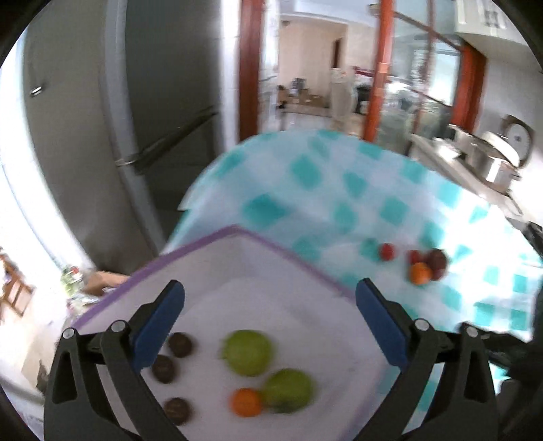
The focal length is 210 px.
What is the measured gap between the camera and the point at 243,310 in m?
0.30

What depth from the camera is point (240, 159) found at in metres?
0.29

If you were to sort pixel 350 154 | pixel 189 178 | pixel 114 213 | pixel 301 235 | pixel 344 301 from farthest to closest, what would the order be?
1. pixel 189 178
2. pixel 114 213
3. pixel 350 154
4. pixel 301 235
5. pixel 344 301

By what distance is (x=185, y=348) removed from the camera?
224 mm

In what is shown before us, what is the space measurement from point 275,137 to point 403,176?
305 millimetres

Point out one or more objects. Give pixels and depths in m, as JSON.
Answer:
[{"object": "teal-checked tablecloth", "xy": [339, 190], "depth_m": 0.398}, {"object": "dark red fruit", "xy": [437, 260], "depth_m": 0.320}, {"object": "grey refrigerator", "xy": [136, 119], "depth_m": 0.374}]

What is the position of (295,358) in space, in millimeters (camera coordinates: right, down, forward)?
(33, 187, 244)

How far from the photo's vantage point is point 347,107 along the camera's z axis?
186.3cm

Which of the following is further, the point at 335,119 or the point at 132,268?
the point at 335,119

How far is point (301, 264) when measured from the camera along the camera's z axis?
237 mm

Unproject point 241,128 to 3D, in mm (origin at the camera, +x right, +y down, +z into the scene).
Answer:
(-169, -543, 1110)

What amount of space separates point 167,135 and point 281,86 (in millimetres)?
4903

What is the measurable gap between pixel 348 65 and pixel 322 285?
5109mm

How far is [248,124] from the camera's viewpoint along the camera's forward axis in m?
1.11

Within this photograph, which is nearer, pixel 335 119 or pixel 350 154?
pixel 350 154

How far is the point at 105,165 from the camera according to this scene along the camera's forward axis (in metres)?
0.42

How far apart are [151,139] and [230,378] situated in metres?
0.56

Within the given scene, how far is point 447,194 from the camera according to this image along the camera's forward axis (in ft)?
1.17
